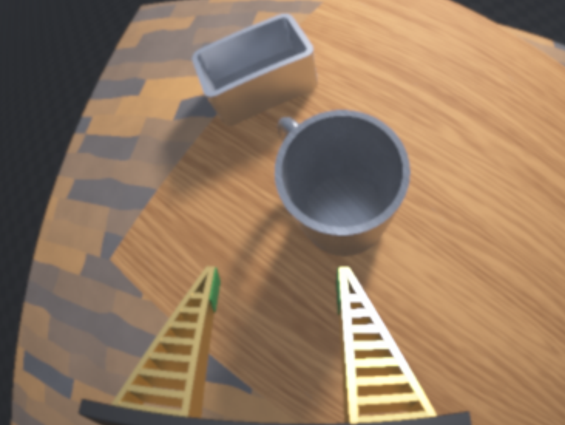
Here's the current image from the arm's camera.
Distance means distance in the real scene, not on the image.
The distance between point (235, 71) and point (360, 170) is 16.7 cm.
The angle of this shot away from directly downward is 20 degrees.
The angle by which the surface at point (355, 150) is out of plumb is 2 degrees.
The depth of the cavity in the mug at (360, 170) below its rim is 8.4 cm.
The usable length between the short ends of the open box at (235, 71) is 8.8 cm.
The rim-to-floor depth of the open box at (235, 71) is 4.4 cm.
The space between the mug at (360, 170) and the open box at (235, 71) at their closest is 5.8 cm.
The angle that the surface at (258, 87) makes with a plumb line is 0 degrees.
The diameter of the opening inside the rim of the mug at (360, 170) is 6.7 cm.
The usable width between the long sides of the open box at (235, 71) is 5.2 cm.
